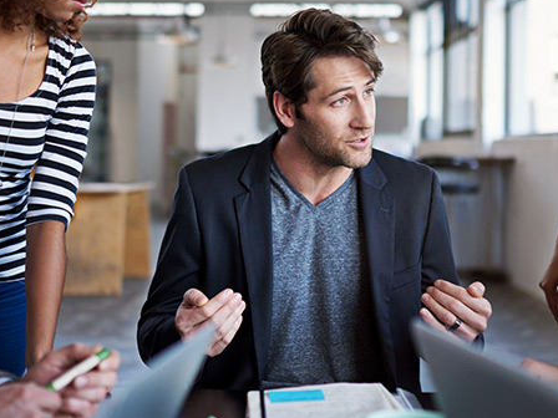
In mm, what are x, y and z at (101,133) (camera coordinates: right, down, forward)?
(-3215, -1374, 16811)

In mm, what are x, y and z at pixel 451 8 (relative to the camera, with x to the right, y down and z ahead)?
(2045, -2391, 10568)

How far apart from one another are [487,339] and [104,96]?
42.9ft

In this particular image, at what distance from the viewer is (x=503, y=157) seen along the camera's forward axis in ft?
24.9

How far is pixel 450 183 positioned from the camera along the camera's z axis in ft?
24.7

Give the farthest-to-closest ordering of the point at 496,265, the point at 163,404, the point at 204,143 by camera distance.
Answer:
the point at 204,143 → the point at 496,265 → the point at 163,404

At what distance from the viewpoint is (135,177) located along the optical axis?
55.2ft

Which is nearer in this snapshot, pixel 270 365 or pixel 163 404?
pixel 163 404

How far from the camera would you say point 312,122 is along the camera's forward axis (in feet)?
6.22

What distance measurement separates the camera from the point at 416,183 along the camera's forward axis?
191 centimetres

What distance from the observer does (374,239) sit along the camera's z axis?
1.82 meters

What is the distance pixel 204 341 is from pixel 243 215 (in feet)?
3.28

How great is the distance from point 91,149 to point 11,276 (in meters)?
15.4

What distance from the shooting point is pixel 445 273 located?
1.90 meters

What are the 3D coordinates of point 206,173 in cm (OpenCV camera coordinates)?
(-15, -7, 187)

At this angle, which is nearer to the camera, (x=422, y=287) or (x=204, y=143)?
(x=422, y=287)

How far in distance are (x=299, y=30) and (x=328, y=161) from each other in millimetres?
297

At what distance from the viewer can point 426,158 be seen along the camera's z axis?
24.1 ft

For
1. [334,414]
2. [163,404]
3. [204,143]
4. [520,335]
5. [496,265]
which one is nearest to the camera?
[163,404]

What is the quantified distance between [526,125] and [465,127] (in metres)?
1.99

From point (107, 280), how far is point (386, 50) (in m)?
8.86

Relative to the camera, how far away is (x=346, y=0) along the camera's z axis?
13.1 metres

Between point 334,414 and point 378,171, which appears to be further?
point 378,171
